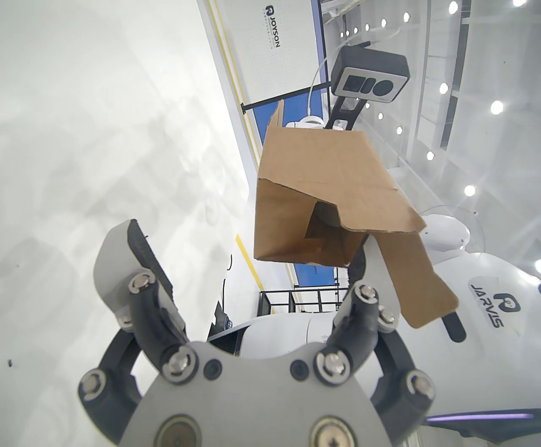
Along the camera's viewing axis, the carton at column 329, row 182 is 12cm out.
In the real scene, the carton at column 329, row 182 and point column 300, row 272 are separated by 470cm, point to point.
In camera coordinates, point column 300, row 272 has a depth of 460cm.
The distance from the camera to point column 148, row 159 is 26cm.
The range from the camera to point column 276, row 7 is 203cm.
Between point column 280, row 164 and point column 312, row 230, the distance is 7cm.
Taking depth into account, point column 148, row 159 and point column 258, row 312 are 241cm apart.
